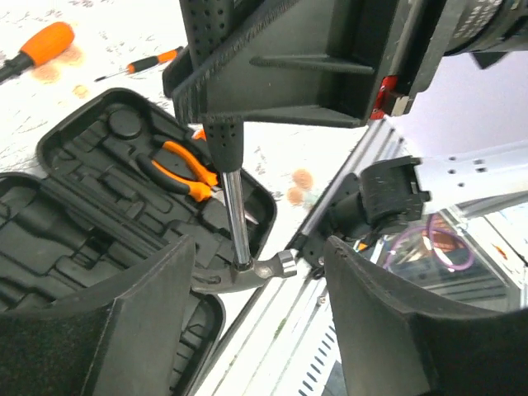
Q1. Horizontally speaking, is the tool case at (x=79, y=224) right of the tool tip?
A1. No.

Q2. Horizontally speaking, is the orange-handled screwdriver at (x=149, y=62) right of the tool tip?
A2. No.

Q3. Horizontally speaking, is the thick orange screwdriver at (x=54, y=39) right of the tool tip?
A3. No.

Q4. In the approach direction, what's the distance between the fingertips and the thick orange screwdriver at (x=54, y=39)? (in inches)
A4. 11.6 in.

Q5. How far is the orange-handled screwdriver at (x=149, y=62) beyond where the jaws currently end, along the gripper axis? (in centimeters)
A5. 34.3 cm.

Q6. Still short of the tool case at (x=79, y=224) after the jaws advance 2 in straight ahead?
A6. Yes.

